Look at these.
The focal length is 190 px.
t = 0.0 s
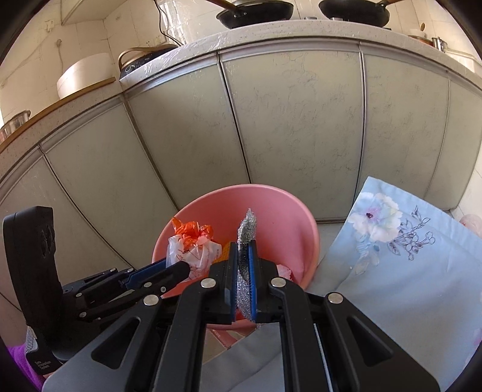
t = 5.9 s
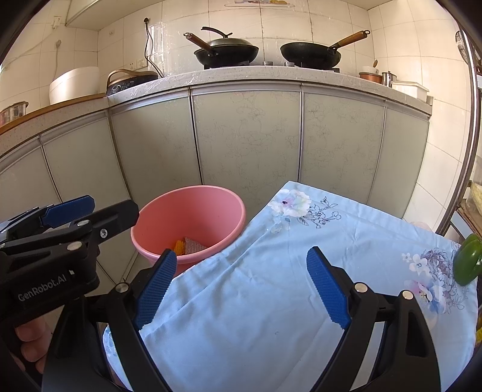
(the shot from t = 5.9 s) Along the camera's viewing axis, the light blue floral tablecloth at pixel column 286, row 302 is twenty centimetres out.
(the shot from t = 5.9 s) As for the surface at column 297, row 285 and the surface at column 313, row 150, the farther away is the surface at column 313, row 150.
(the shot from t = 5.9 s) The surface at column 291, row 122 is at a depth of sixty-one centimetres.
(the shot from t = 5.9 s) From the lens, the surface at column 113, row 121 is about sixty centimetres away.
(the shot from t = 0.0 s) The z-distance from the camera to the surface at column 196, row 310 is six centimetres.
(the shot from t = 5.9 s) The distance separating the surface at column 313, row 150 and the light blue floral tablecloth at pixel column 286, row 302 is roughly sixty-one centimetres.
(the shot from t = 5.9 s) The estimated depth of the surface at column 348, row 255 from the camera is twenty-four centimetres.
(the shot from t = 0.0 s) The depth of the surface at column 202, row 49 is thirty-seven centimetres.
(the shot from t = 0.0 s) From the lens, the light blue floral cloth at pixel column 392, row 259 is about sixteen centimetres away.
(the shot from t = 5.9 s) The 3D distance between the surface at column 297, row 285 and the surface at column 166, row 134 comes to sixty-six centimetres.
